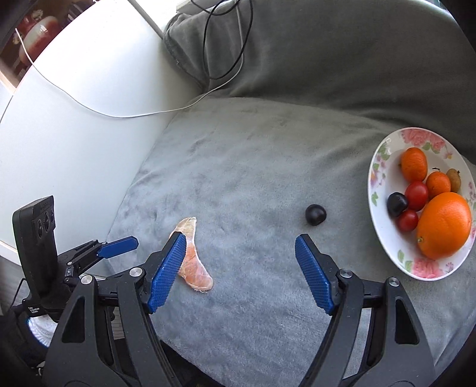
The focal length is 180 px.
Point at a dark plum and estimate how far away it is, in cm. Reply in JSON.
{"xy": [315, 214], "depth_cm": 17.8}
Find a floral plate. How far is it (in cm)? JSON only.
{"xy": [378, 179], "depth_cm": 15.2}
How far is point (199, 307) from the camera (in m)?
0.20
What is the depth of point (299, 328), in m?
0.14
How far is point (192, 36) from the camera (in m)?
0.26
